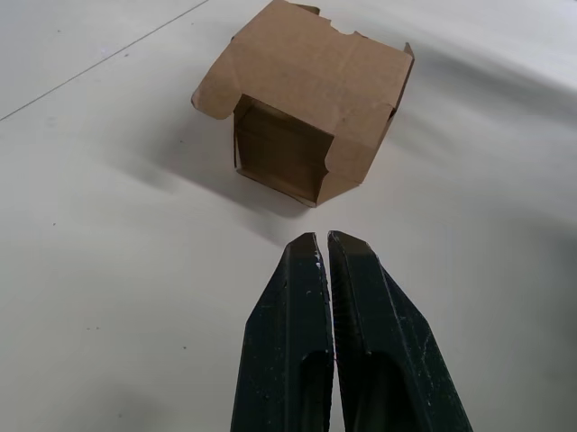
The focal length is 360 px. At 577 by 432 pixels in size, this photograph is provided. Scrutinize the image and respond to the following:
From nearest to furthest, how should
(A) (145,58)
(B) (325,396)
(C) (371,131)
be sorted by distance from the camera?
(B) (325,396), (C) (371,131), (A) (145,58)

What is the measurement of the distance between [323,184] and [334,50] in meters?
0.07

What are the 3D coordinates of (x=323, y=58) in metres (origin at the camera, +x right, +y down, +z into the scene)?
(0.018, -0.081, 0.183)

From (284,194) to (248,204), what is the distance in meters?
0.02

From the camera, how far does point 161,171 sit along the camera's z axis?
0.20 meters

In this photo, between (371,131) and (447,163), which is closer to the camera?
(371,131)

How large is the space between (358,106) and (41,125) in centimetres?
18.2

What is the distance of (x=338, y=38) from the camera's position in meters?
0.19

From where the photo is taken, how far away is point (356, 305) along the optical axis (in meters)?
0.07

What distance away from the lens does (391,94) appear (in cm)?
18.1

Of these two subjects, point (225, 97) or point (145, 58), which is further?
point (145, 58)

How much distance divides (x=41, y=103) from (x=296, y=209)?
0.17m

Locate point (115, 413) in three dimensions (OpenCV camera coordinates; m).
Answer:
(-0.061, 0.071, 0.124)

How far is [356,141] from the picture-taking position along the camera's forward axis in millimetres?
171

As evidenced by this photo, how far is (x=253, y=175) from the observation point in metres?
0.22

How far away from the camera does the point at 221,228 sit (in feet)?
0.64

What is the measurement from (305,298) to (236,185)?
0.15m

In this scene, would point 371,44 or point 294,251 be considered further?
point 371,44

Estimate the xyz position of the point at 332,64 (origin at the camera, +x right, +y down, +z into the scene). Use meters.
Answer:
(0.023, -0.078, 0.183)

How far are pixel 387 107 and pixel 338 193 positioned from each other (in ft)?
0.21

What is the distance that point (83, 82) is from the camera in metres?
0.23

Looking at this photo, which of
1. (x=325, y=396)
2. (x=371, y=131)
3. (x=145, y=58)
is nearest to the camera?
(x=325, y=396)

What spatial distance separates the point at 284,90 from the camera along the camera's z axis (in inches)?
6.81
